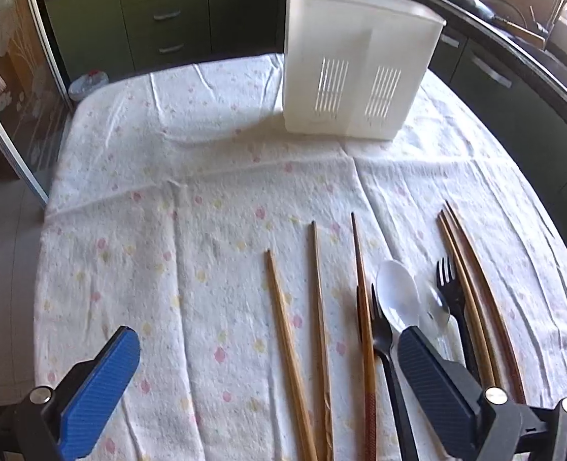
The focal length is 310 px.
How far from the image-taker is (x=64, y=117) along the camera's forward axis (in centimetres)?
132.6

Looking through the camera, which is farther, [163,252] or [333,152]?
[333,152]

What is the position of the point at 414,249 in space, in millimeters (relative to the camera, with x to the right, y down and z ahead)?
(118, 16, 263)

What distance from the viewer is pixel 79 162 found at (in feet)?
0.960

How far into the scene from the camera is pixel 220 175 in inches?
11.20

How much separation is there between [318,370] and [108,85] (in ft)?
1.539

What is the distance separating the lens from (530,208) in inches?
12.39

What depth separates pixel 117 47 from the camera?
1363mm

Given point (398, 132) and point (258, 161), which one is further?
point (398, 132)

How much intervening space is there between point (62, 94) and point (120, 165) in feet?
5.325

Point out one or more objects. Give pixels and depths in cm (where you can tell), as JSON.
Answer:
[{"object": "white caddy", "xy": [355, 67], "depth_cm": 25.8}, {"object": "white spoon", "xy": [396, 291], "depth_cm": 23.6}, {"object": "black fork", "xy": [393, 382], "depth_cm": 19.6}, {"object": "clear spoon", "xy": [436, 309]}]

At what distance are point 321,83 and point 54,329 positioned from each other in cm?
32.3

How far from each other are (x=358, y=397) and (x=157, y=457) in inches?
5.78

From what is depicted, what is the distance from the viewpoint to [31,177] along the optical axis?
2.856 ft

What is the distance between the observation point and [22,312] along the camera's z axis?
85.1 centimetres

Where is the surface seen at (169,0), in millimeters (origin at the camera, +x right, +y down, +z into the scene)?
(-588, -1244, 1256)

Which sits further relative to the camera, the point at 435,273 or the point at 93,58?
the point at 93,58

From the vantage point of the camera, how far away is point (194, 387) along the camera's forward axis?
188 millimetres
